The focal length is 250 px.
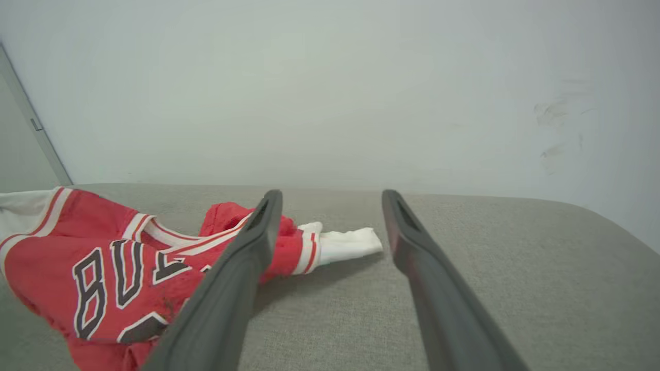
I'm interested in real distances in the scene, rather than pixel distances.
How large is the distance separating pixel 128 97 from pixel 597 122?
1.09 m

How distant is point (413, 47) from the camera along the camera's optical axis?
487 mm

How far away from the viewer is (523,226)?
1.068 ft

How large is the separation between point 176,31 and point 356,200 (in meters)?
0.55

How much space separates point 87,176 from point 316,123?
31.05 inches

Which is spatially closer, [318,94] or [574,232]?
[574,232]

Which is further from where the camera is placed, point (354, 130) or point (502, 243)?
point (354, 130)

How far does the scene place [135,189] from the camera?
49.0cm

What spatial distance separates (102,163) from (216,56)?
20.98 inches

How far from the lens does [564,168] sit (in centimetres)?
53.5

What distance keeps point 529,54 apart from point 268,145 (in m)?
0.58

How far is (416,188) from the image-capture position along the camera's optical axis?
2.000 ft

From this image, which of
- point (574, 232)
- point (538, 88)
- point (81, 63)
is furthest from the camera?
point (81, 63)

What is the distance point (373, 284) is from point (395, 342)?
5.7 cm

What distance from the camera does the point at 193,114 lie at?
624mm

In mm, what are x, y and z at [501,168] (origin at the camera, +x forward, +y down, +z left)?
(558, -31, -392)

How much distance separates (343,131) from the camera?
581 millimetres

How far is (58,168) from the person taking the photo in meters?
0.78

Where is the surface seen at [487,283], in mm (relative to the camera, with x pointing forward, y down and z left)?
(242, 100, -157)

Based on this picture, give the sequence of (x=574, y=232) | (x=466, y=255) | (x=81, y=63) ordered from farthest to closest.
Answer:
(x=81, y=63) > (x=574, y=232) > (x=466, y=255)

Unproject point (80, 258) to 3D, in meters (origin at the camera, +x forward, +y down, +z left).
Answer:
(0.194, 0.062, 0.201)

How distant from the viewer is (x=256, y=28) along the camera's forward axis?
1.701 feet

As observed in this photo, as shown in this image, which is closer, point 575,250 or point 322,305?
point 322,305
